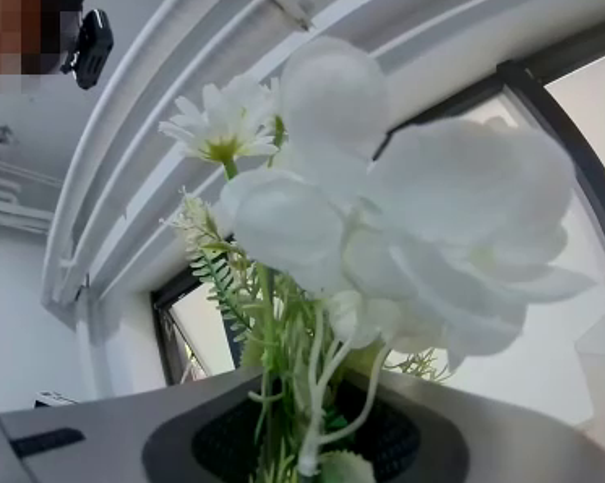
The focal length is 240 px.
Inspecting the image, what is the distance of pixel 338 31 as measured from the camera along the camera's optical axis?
625 millimetres

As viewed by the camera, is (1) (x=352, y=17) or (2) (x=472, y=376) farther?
(2) (x=472, y=376)

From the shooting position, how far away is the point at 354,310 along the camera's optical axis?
0.083 m

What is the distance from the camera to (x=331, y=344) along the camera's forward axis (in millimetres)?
87

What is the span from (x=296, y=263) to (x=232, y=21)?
32.18 inches

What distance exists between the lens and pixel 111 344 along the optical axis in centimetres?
164.4

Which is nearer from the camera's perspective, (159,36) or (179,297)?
(159,36)

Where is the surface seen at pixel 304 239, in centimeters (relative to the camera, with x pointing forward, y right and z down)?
(7.9, 0.0, -0.1)

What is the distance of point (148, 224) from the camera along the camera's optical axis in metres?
1.274

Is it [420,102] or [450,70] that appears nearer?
[450,70]

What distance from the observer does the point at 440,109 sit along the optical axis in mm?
784

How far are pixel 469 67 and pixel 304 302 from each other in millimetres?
1004

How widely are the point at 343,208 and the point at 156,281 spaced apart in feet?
5.953

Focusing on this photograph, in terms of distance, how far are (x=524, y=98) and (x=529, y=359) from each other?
2.989 feet

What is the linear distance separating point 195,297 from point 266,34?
1.512 metres

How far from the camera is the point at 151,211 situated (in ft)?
3.899

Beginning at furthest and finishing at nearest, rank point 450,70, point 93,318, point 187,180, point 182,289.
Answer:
point 93,318, point 182,289, point 187,180, point 450,70

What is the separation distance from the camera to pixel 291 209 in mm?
77

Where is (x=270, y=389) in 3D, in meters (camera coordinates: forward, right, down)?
(0.082, -0.012, 0.055)

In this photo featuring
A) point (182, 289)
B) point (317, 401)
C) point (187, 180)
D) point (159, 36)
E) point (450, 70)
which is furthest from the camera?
point (182, 289)

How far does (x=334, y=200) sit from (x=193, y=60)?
86.1 centimetres

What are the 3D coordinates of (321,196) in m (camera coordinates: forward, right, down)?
(0.076, 0.006, -0.014)

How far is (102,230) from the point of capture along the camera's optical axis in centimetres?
119.9
